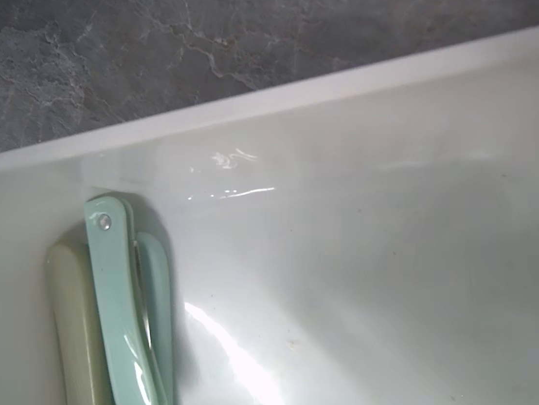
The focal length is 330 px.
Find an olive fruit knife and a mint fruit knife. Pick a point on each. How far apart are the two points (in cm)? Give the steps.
Olive fruit knife: at (77, 357), depth ≈ 14.8 cm
Mint fruit knife: at (124, 311), depth ≈ 14.2 cm
Offset across the image ≈ 3.2 cm
Depth offset = 14.8 − 14.2 = 0.6 cm
Distance = √(offset across the image² + depth offset²) = √(3.2² + 0.6²) = 3.3 cm
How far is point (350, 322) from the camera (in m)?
0.138
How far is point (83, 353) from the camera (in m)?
0.147
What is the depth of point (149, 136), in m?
0.087
